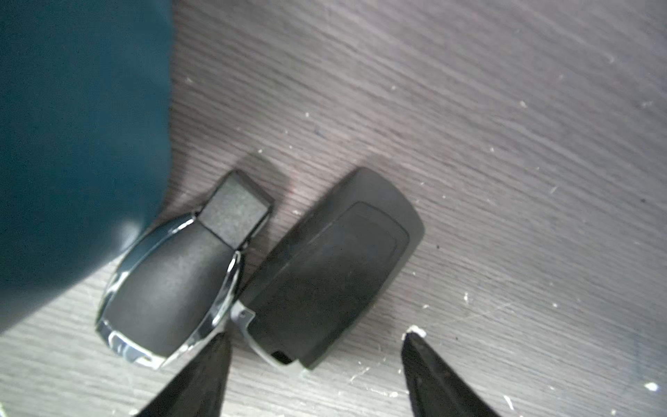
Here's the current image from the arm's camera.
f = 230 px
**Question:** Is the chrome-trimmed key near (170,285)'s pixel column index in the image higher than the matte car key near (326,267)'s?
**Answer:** No

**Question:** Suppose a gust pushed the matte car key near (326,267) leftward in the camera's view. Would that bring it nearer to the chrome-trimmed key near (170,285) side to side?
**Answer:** Yes

